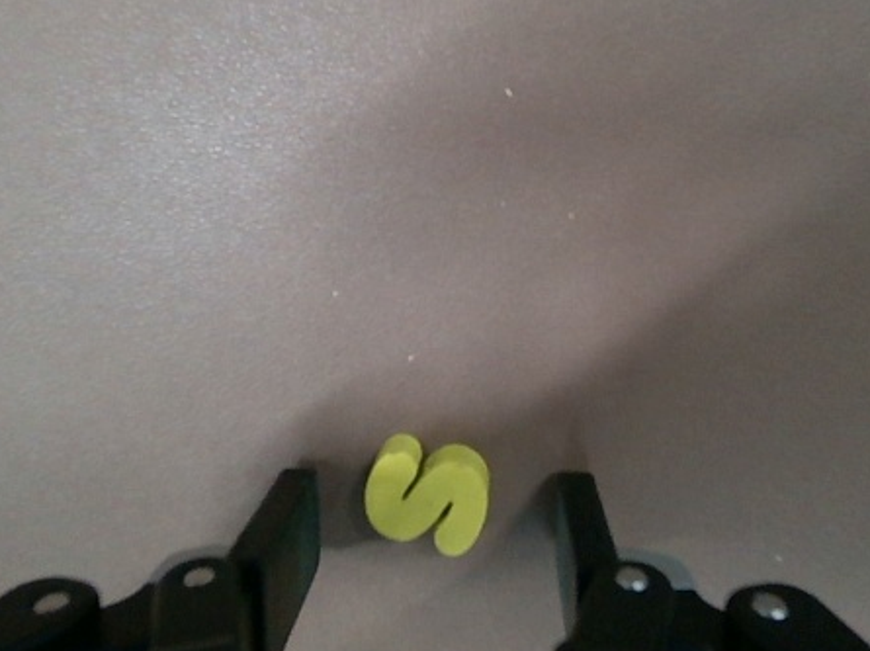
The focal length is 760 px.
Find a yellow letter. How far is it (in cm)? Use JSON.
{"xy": [444, 499], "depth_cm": 14.8}
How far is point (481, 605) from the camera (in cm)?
16.1
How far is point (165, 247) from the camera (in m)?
0.150
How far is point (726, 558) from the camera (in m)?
0.157
